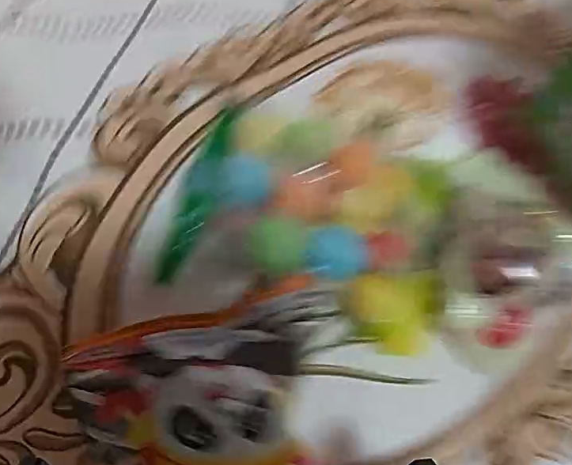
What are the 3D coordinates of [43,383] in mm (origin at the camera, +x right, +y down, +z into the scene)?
(-80, 48, 141)

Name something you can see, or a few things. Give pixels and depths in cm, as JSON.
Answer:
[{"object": "orange panda packet", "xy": [222, 451], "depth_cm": 13.6}]

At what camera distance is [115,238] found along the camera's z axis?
0.526ft

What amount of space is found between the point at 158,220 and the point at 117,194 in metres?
0.018

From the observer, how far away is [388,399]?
0.150 m

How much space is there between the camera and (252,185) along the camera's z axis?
172 mm

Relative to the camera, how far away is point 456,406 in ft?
0.495

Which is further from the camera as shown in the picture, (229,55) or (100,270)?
(229,55)

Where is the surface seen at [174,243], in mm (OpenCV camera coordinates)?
(-37, 3, 162)

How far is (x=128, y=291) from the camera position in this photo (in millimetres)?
154

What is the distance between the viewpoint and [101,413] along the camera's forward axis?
0.453 ft

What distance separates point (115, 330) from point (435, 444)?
11.2 cm

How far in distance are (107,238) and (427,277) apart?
0.111 meters

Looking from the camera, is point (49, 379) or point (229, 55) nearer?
point (49, 379)

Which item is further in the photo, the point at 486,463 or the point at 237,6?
the point at 237,6

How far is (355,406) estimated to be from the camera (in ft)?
0.486

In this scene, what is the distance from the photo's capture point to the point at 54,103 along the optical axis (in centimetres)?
17.3
